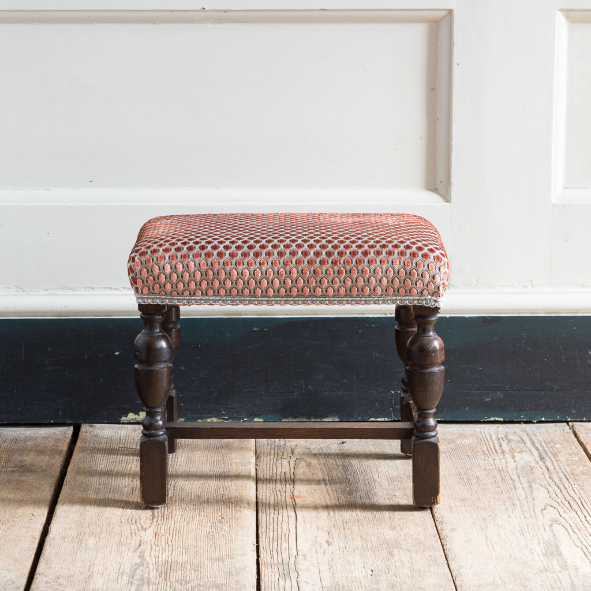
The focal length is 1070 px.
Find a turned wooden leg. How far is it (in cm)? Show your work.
Pixel: (153, 403)
Edge pixels: (151, 303), (154, 506)
Apparent size = sqrt((154 - 151)^2 + (506 - 303)^2) = 203 px
True size ≈ 29.1 cm
Depth = focal length * true size / apparent size = 1070 * 29.1 / 203 = 153.4 cm
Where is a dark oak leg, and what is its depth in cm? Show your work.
Pixel: (425, 404)
Edge pixels: (425, 307), (425, 506)
Apparent size = 506 - 307 = 199 px
True size ≈ 28.4 cm
Depth = focal length * true size / apparent size = 1070 * 28.4 / 199 = 152.7 cm
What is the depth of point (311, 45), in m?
1.839
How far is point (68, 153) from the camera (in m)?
1.863
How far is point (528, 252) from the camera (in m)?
1.880
